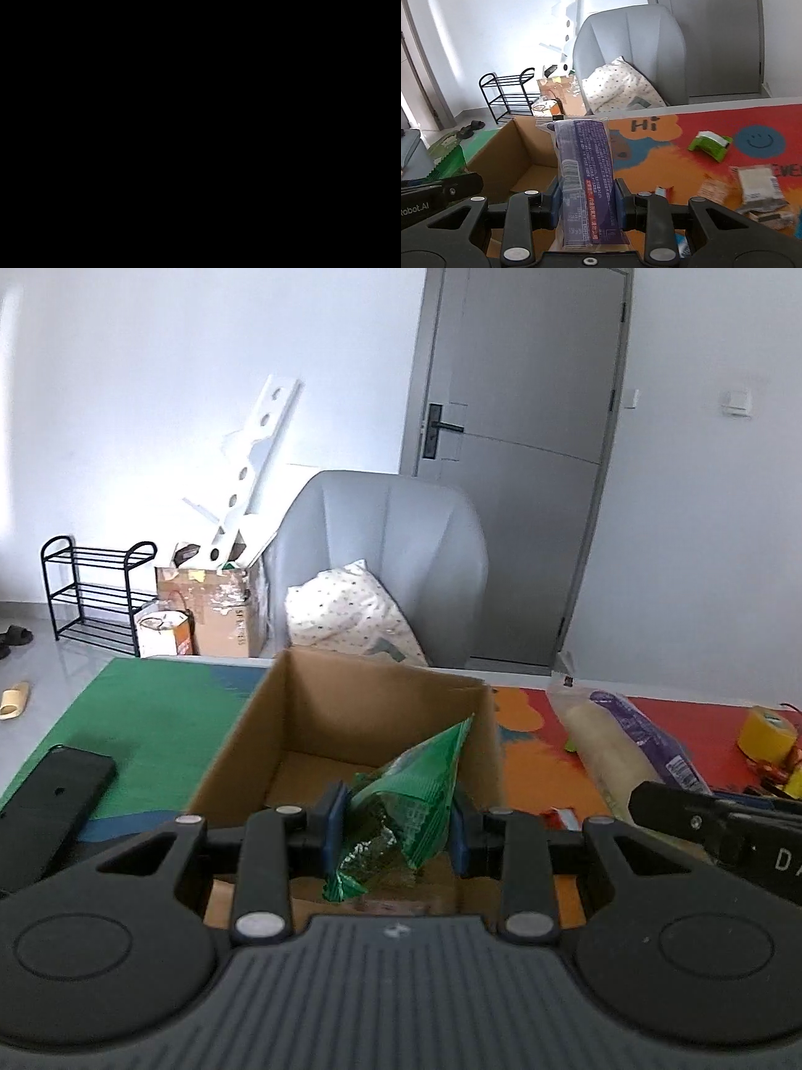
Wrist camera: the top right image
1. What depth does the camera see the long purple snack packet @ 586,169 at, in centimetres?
13.4 centimetres
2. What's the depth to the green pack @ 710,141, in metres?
0.355 metres
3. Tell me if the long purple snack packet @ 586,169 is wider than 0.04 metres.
nope
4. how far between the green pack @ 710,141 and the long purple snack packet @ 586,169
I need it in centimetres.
29.0 centimetres
